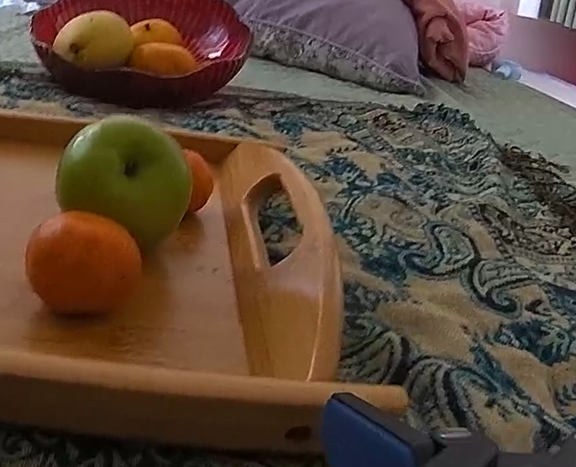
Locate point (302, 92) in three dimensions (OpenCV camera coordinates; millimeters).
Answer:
(21, -163, 722)

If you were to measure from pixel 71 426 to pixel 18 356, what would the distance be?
0.084 ft

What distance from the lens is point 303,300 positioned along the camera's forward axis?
0.22 metres

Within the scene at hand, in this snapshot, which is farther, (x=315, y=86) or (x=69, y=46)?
(x=315, y=86)

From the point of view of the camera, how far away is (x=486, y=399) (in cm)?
21.3

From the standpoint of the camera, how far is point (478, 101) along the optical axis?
939 mm

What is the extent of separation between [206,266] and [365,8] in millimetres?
760

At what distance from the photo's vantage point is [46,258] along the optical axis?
20.1cm

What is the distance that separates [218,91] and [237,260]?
1.245 feet

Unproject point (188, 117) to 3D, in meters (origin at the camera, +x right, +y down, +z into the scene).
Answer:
(-0.080, -0.095, 0.502)

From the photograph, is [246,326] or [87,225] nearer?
[87,225]

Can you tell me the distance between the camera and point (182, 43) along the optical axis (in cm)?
62.3

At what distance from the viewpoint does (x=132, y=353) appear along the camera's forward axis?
0.670 ft

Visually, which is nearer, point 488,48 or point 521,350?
point 521,350

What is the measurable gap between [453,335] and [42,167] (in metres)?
0.23

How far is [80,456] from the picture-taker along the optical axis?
164 millimetres

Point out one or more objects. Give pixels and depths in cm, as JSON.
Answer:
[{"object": "red bowl", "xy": [137, 75], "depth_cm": 51.0}]

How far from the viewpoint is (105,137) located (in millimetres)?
239
